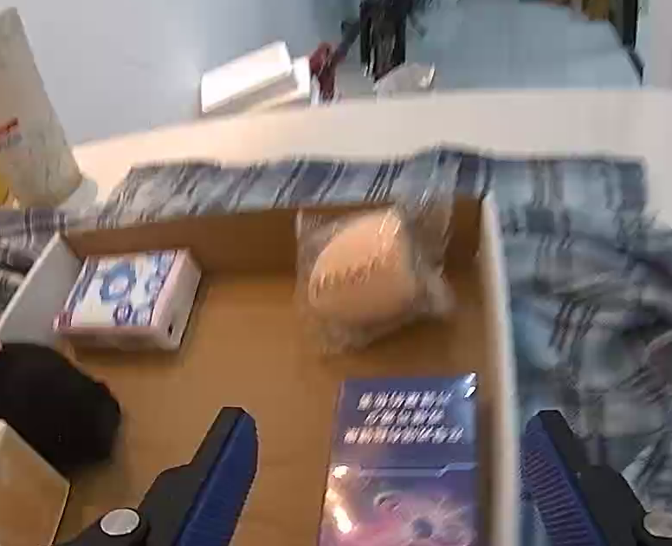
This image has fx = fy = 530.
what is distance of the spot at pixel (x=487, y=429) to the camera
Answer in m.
It's about 0.184 m away.

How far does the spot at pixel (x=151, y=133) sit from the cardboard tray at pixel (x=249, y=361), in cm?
Approximately 31.2 cm.

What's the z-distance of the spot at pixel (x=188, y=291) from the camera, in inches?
Maybe 10.4 in.

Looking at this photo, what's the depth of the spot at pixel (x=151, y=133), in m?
Roughly 0.463 m from the viewpoint.

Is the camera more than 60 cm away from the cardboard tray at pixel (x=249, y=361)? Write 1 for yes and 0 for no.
0

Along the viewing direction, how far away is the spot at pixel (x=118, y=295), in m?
Depth: 0.252 m.

